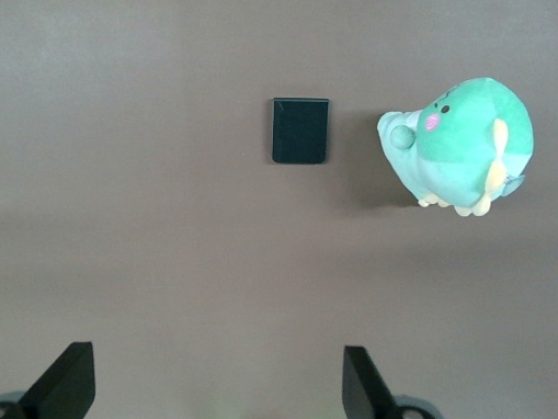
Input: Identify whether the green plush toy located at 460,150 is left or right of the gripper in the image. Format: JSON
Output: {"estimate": "right"}
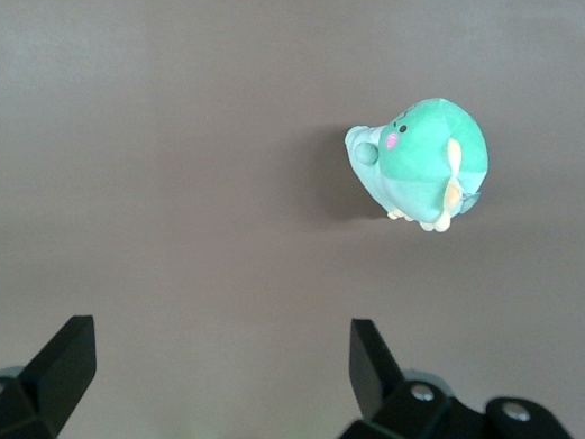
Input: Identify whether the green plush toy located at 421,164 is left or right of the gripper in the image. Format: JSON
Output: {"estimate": "right"}
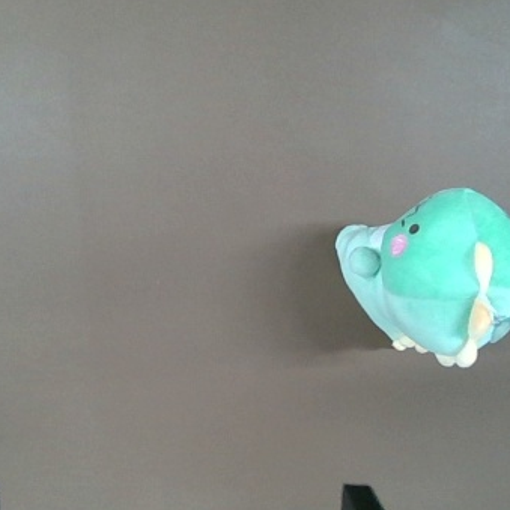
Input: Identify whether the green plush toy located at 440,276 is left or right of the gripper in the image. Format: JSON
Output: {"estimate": "right"}
